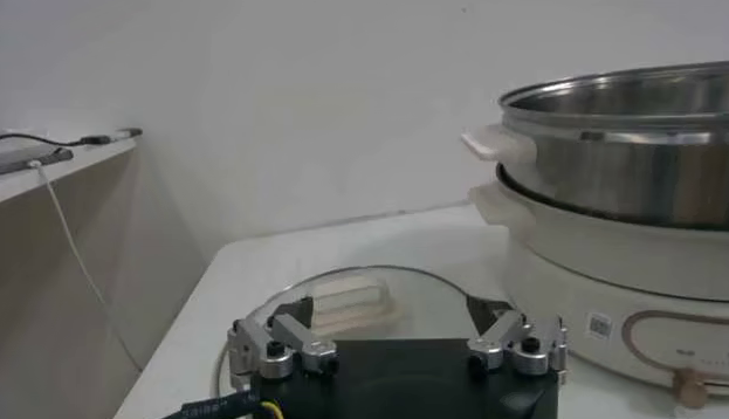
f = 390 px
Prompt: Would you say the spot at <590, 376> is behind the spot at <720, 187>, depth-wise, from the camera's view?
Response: yes

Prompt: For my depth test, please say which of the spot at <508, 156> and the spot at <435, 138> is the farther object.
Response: the spot at <435, 138>

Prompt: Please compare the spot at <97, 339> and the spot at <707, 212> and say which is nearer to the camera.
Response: the spot at <707, 212>

